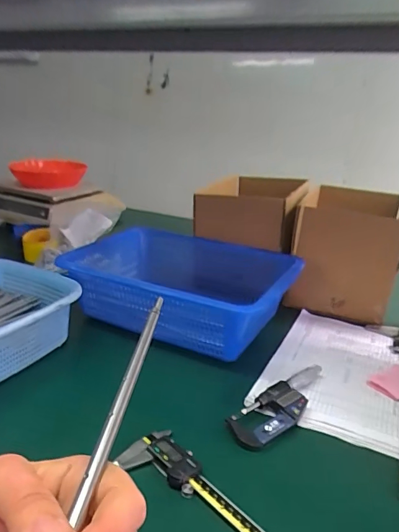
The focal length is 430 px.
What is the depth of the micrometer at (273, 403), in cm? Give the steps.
Edge pixels: (232, 433), (321, 370)
True span: about 13.7 cm
Span in pixels = sqrt((321 - 232)^2 + (433 - 370)^2) = 109 px
Depth = focal length * true span / span in pixels = 430 * 13.7 / 109 = 54.0 cm
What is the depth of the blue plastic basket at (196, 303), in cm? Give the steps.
Edge pixels: (55, 264), (278, 308)
True span: about 39.1 cm
Span in pixels = sqrt((278 - 55)^2 + (308 - 264)^2) = 227 px
Depth = focal length * true span / span in pixels = 430 * 39.1 / 227 = 74.1 cm
